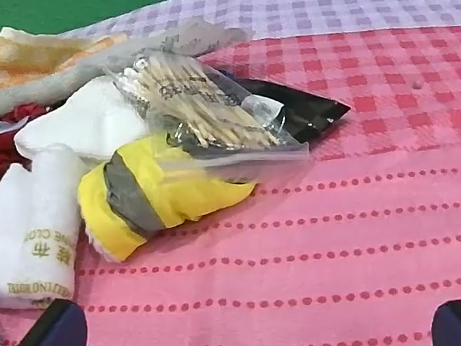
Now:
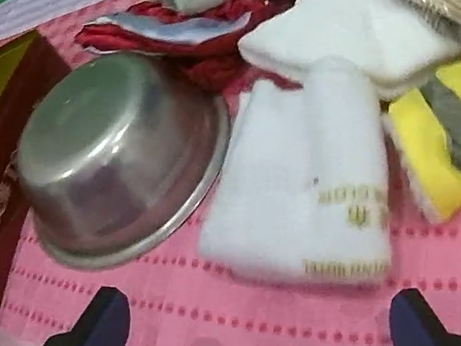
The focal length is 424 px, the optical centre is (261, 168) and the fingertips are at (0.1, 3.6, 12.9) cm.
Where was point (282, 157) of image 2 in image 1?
[12, 216]
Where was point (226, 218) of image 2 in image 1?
out of view
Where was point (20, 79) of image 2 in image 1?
out of view
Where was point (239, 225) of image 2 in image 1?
out of view
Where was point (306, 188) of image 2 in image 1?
[18, 235]
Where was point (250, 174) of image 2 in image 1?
out of view
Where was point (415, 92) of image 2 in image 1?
[103, 164]
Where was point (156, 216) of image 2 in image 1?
out of view
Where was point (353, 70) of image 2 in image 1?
[65, 152]
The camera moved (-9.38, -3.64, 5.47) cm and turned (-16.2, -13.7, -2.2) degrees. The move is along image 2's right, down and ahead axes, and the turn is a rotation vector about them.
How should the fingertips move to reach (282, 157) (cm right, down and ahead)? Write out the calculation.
In image 1: (12, 216)
Lens distortion: too large to triangulate
Estimated depth ≈ 18.2 cm
Right of the camera = (x − centre x) × depth / focal length = (282 − 261) × 18.2 / 424 = 0.9 cm
Down from the camera = (y − centre y) × depth / focal length = (157 − 168) × 18.2 / 424 = -0.5 cm
Offset = (right, down, depth) − fingertips = (0.9, -0.5, 18.2) − (0.1, 3.6, 12.9) = (0.8, -4.1, 5.3) cm
Between the fingers? no
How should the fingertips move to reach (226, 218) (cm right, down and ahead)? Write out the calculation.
In image 1: out of view, so can't triangulate
Estimated depth ≈ 17.7 cm
Right of the camera = (x − centre x) × depth / focal length = (226 − 261) × 17.7 / 424 = -1.5 cm
Down from the camera = (y − centre y) × depth / focal length = (218 − 168) × 17.7 / 424 = 2.1 cm
Offset = (right, down, depth) − fingertips = (-1.5, 2.1, 17.7) − (0.1, 3.6, 12.9) = (-1.6, -1.5, 4.8) cm
Between the fingers? no
